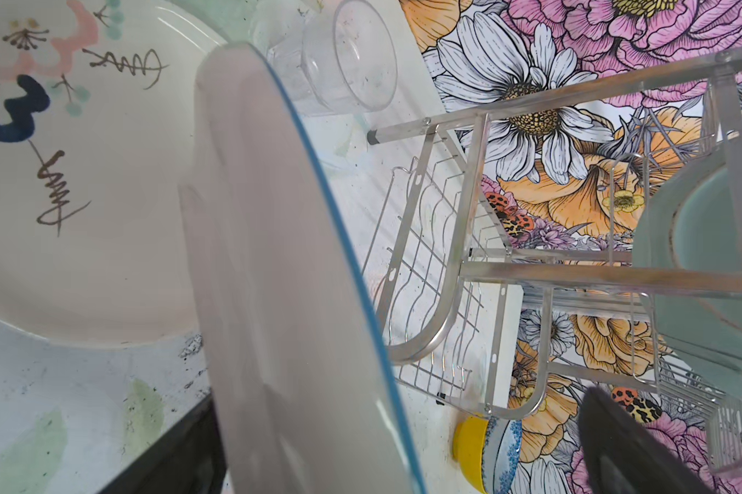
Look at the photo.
If this photo were placed immediately to the left of another photo, would the white plate at <61, 251> be closer to the join than to this photo's outer edge?
[a] no [b] yes
a
If the image were rotated 180 degrees, which side would the white plate at <61, 251> be on, right or left?
[a] right [b] left
a
